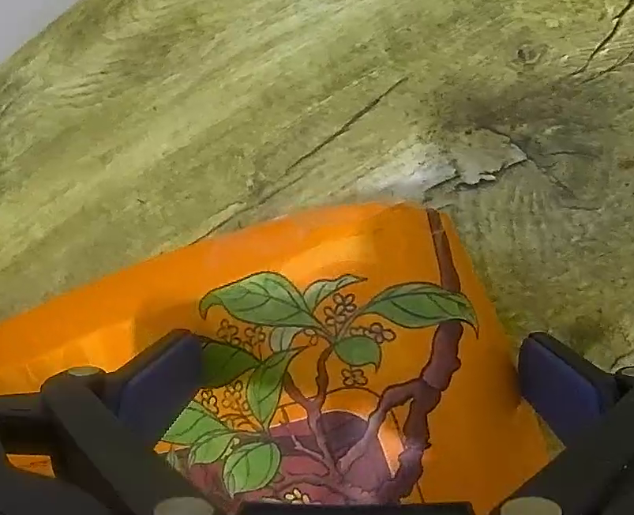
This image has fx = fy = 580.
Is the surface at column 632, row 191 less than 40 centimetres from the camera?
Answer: Yes
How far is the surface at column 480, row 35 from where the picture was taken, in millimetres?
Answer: 224 millimetres
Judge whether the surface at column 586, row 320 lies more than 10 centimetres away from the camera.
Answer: Yes
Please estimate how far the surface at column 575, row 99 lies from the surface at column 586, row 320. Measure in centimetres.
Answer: 8.4 centimetres
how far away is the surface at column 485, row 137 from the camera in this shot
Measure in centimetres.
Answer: 21.8 centimetres
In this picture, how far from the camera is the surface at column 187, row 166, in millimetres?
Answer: 273 millimetres
